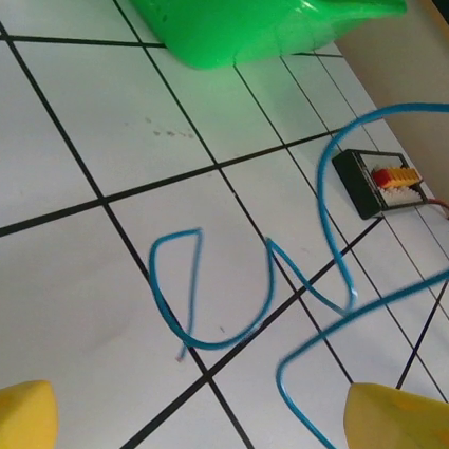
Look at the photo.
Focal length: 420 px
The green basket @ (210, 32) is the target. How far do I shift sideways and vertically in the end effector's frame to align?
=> 0.9 centimetres to the right and 8.0 centimetres up.
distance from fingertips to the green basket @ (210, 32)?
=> 25.3 centimetres.
